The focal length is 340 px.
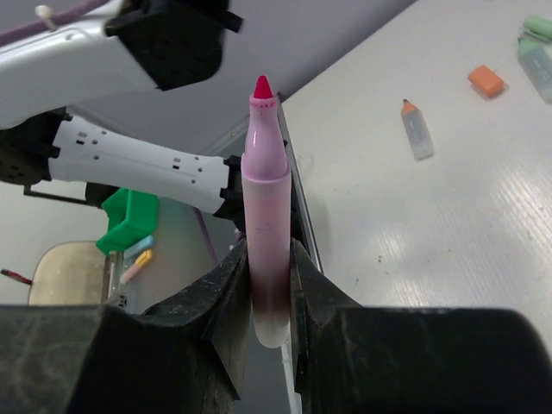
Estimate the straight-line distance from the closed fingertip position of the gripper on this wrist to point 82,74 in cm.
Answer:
21.8

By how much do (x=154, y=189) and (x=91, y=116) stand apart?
14.68 inches

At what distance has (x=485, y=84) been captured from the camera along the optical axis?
416 millimetres

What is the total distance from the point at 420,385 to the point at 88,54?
28.7cm

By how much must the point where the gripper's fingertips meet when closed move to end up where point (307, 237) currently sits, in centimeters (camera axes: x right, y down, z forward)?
(4.3, 3.1, 36.8)

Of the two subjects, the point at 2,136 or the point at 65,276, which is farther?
the point at 65,276

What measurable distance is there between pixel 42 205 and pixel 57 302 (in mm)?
818

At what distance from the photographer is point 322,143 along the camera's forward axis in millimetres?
578

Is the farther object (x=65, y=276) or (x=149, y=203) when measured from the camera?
(x=65, y=276)

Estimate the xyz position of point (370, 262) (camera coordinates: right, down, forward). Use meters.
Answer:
(0.115, 0.075, 0.443)

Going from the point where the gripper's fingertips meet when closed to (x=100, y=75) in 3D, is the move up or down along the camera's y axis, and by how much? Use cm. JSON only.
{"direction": "up", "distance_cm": 11.8}

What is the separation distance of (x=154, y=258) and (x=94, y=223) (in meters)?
1.214

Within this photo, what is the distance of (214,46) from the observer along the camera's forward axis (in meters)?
0.226

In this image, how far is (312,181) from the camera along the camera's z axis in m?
0.560

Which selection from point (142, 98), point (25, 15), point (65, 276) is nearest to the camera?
point (25, 15)

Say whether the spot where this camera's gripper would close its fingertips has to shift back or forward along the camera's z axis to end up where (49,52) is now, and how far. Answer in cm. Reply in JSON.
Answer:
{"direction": "forward", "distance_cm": 9.3}

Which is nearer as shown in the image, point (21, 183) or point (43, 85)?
point (43, 85)

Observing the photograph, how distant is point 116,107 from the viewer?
0.668 m

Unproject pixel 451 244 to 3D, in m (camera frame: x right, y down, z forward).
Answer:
(0.195, 0.045, 0.388)

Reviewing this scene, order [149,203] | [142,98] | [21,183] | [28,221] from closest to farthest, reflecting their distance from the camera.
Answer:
1. [21,183]
2. [142,98]
3. [149,203]
4. [28,221]

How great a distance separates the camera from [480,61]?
449 millimetres

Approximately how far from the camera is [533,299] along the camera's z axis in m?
0.323

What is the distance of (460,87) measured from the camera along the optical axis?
45.4 cm

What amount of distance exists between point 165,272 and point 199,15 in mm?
614

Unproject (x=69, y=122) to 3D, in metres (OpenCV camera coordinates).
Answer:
(-0.236, -0.092, 0.372)

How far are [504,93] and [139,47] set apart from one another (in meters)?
0.416

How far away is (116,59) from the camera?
0.787ft
